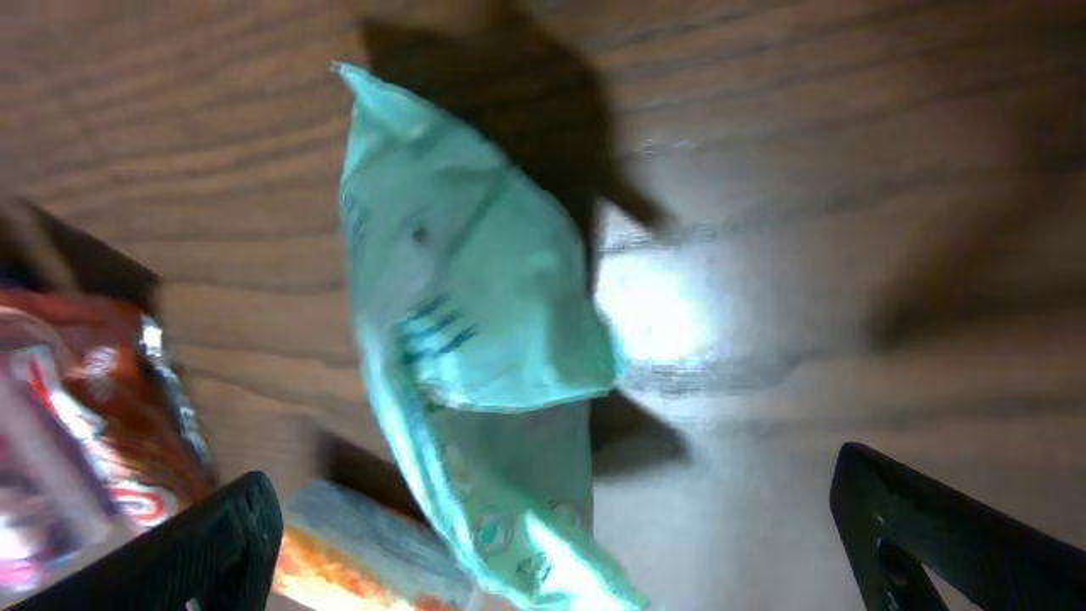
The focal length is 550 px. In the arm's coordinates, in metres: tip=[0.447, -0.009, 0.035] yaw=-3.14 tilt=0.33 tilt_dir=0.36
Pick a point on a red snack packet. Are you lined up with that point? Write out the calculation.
Red snack packet: at (70, 336)
Going straight down, the gripper lands at: (594, 363)
Error right in the image: about -0.156 m
Error up in the image: about -0.016 m, after correcting for the viewing angle (in raw pixels, the point is above the landing spot)
Image right, in the arm's axes = (cos(yaw), sin(yaw)) = (cos(-3.14), sin(-3.14)) = (-1.000, -0.002)
Image up, in the arm's axes = (-sin(yaw), cos(yaw)) = (0.002, -1.000)
Move = error right * image right + error up * image up = -0.156 * (-1.000, -0.002) + (-0.016) * (0.002, -1.000) = (0.156, 0.016) m
Target = tip + move = (0.447, -0.009) + (0.156, 0.016) = (0.603, 0.007) m
Distance to move = sqrt(0.156^2 + 0.016^2) = 0.157 m
Lined up (within 0.02 m)? 0.157 >= 0.02, so no
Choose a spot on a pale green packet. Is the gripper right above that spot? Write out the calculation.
Pale green packet: at (481, 333)
Going straight down, the gripper lands at: (594, 363)
Error right in the image: about -0.012 m
Error up in the image: about 0.029 m
Image right, in the arm's axes = (cos(yaw), sin(yaw)) = (cos(-3.14), sin(-3.14)) = (-1.000, -0.002)
Image up, in the arm's axes = (-sin(yaw), cos(yaw)) = (0.002, -1.000)
Move = error right * image right + error up * image up = -0.012 * (-1.000, -0.002) + 0.029 * (0.002, -1.000) = (0.012, -0.029) m
Target = tip + move = (0.447, -0.009) + (0.012, -0.029) = (0.459, -0.038) m
Distance to move = sqrt(0.012^2 + (-0.029)^2) = 0.031 m
Lined up (within 0.02 m)? 0.031 >= 0.02, so no
